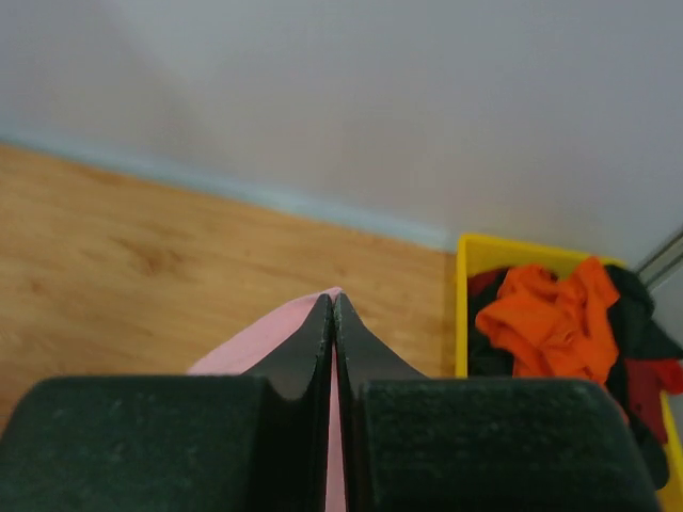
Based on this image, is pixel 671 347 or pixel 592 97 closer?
pixel 592 97

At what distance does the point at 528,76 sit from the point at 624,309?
0.303 meters

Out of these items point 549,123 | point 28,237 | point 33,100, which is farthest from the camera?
point 33,100

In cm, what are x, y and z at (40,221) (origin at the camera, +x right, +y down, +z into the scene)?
(-47.4, -5.3, 65.3)

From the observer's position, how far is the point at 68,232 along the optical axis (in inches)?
25.35

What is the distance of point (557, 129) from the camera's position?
498 millimetres

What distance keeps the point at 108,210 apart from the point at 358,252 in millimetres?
416

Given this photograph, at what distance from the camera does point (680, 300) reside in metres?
0.560

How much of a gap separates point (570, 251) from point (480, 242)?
14.1 centimetres

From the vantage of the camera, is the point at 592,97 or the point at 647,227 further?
the point at 647,227

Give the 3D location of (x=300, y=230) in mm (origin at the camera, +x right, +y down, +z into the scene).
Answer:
(-59, -38, 677)

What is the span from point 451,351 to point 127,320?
1.467ft

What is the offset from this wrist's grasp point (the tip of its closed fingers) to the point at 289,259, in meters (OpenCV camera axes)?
(-0.072, -0.012, 0.492)

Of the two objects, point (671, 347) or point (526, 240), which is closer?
point (671, 347)

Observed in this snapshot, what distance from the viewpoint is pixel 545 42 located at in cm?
42.8

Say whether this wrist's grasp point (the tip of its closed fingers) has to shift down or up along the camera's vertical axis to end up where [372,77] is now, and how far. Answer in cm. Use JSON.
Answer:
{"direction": "up", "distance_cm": 23.8}

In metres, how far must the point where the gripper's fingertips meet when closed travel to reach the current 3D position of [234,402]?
0.116

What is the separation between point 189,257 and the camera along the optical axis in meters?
0.632

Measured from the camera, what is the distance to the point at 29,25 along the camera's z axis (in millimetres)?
570

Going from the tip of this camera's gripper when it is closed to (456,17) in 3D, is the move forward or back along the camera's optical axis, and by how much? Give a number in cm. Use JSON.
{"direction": "forward", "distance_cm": 28.2}

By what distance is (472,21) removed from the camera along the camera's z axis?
431mm

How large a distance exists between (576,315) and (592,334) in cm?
2.9

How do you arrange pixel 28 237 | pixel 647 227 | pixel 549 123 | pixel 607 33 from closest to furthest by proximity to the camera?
pixel 607 33
pixel 549 123
pixel 647 227
pixel 28 237

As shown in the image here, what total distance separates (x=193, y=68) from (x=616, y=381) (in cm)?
64.7

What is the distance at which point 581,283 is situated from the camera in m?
0.519

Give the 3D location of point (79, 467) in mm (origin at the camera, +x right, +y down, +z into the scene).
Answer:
(-19, 16, 30)

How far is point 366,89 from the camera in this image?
0.520 meters
